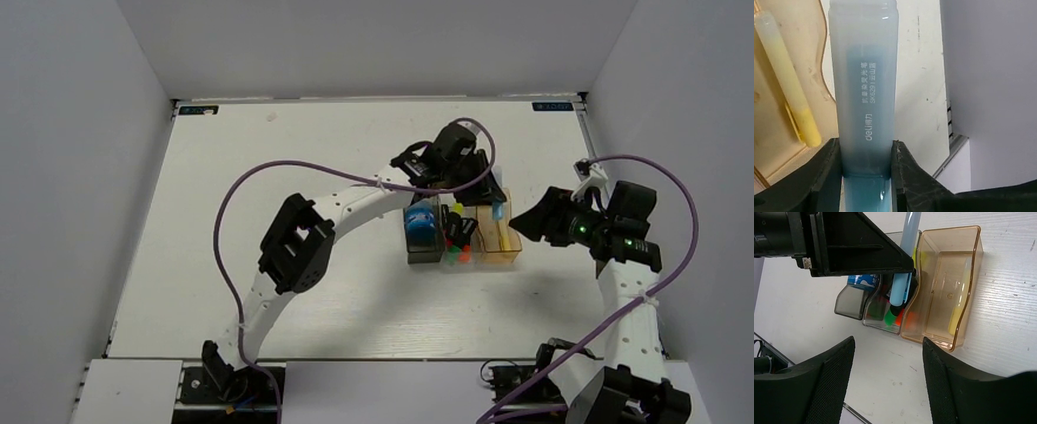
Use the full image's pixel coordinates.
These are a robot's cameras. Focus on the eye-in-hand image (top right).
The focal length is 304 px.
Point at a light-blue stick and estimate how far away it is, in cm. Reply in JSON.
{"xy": [863, 63], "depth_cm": 11.0}
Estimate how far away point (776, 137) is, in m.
0.258
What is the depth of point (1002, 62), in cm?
46.2
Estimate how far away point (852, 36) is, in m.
0.104
